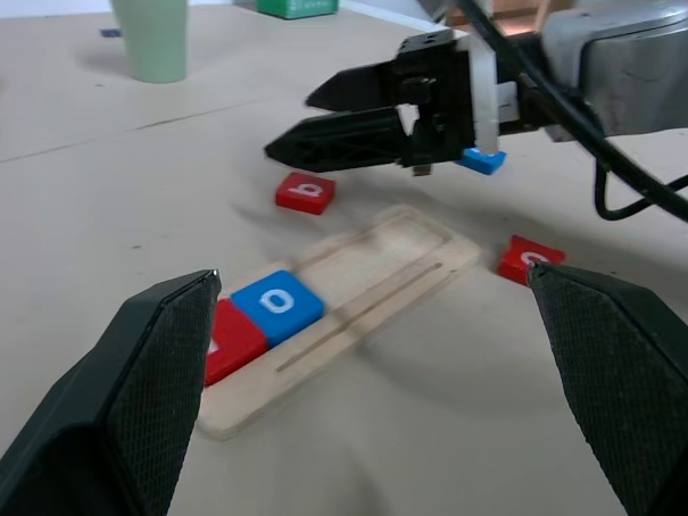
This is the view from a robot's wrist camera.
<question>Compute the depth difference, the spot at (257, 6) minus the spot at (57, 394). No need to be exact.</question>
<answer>641 millimetres</answer>
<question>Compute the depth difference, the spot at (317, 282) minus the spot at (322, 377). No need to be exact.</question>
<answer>42 millimetres</answer>
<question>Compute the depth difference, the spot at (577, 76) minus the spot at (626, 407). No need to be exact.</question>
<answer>127 millimetres</answer>
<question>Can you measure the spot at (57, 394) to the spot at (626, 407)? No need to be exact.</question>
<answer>84 millimetres</answer>
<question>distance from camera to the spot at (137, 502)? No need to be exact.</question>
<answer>63 millimetres</answer>
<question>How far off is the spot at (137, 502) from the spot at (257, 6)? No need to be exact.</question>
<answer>780 millimetres</answer>
